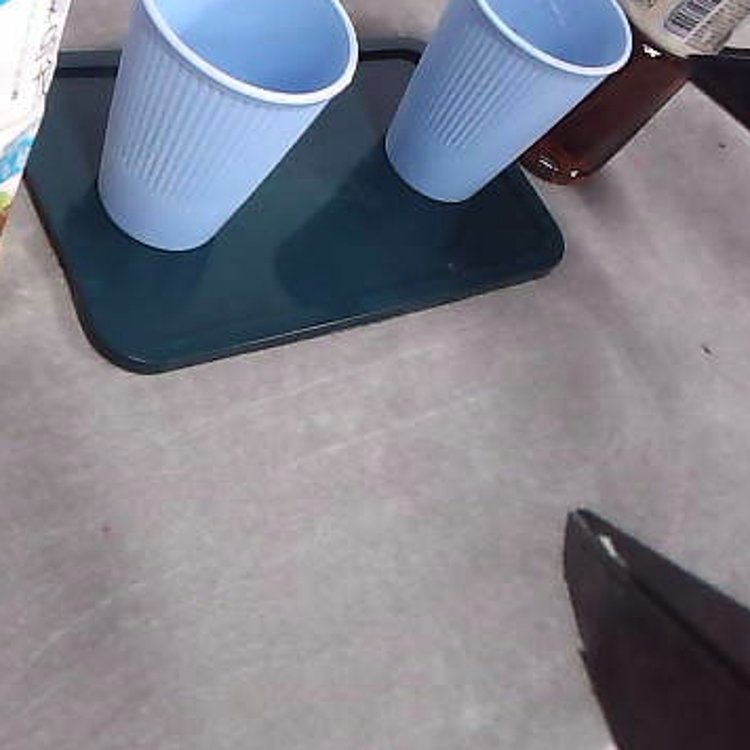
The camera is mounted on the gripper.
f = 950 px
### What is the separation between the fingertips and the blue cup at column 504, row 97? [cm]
I'd put it at 33.6cm.

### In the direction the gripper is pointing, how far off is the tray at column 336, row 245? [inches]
Looks like 12.6in.

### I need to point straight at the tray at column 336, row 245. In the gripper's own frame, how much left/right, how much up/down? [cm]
You'd move 2.5cm right and 5.3cm down.

